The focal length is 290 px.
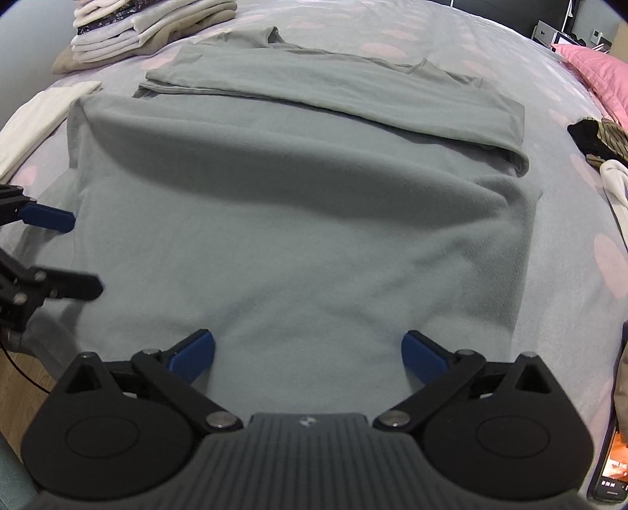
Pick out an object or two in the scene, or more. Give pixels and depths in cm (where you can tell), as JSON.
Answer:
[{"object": "grey-green garment", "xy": [293, 234], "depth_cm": 17.2}, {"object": "white cloth", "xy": [34, 121]}, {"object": "pink pillow", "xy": [597, 66]}, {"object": "phone", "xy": [612, 470]}]

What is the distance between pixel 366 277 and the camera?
0.158m

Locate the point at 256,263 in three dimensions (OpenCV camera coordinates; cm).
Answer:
(-2.9, -0.1, 16.4)

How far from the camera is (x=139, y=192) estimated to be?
193 mm

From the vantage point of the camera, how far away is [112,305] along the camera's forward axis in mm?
151

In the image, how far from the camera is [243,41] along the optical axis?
1.076 feet

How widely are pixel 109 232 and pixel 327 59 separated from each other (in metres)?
0.330

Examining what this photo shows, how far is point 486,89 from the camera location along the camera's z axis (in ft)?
0.870

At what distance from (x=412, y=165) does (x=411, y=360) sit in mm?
101

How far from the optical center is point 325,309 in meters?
0.152

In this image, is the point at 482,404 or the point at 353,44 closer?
the point at 482,404

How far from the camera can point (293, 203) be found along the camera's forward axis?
0.573ft

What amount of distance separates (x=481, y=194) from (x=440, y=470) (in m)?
0.146

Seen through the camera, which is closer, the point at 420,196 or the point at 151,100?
the point at 420,196

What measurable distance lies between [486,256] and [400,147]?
121 millimetres

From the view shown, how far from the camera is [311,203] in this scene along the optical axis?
0.563 feet

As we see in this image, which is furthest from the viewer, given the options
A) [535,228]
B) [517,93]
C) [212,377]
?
[517,93]

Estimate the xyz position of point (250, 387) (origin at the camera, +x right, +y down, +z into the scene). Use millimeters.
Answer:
(-28, 60, 134)
